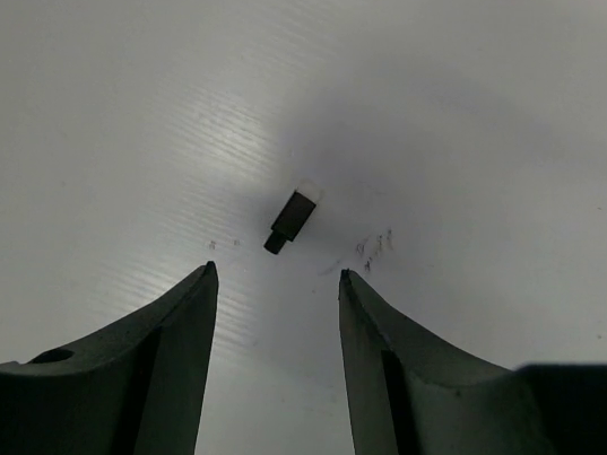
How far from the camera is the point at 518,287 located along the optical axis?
0.790ft

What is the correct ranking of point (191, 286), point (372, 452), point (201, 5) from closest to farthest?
1. point (372, 452)
2. point (191, 286)
3. point (201, 5)

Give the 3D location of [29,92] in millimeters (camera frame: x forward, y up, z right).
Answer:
(217, 68, -137)

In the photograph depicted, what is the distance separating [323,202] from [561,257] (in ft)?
0.433

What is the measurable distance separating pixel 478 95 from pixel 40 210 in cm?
23.3

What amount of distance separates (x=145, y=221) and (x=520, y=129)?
0.654 feet

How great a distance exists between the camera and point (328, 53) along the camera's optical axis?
0.218 meters

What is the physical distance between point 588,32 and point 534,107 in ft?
0.144

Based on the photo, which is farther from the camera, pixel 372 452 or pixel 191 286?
pixel 191 286

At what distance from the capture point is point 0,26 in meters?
0.211

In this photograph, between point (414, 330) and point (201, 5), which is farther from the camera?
point (201, 5)

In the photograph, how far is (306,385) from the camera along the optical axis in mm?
247

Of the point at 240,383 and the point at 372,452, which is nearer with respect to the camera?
the point at 372,452

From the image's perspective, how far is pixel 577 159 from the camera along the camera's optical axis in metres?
0.230

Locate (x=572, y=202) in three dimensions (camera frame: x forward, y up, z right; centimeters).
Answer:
(23.4, 1.3, 14.2)

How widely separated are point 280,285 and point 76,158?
12.4 centimetres

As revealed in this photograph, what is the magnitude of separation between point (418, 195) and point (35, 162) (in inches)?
7.80

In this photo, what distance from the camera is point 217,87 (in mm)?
219

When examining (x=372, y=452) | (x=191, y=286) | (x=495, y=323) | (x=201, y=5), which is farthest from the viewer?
(x=495, y=323)

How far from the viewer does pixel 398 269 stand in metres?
0.237

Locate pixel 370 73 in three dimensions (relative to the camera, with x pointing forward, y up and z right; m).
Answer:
(0.220, 0.077, 0.033)

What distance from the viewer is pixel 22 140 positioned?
0.221 metres

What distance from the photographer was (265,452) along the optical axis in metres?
0.254
